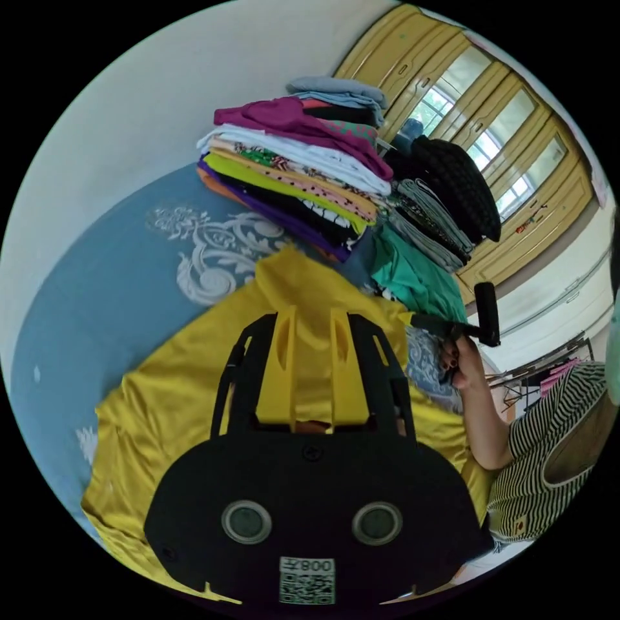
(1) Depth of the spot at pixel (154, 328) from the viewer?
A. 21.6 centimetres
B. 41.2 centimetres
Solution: A.
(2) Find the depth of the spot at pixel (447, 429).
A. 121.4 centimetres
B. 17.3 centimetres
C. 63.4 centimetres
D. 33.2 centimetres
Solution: D.
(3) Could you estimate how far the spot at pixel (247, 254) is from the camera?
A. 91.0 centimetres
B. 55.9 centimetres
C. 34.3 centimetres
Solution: C.
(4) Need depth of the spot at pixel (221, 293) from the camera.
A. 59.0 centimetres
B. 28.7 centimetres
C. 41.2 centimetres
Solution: B.
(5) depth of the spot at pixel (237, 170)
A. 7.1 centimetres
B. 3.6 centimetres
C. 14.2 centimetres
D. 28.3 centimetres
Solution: D.
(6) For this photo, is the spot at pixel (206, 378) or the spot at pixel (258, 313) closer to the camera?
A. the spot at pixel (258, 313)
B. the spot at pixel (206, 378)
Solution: B.
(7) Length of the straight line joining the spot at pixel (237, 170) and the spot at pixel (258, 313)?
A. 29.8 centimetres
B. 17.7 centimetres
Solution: A.
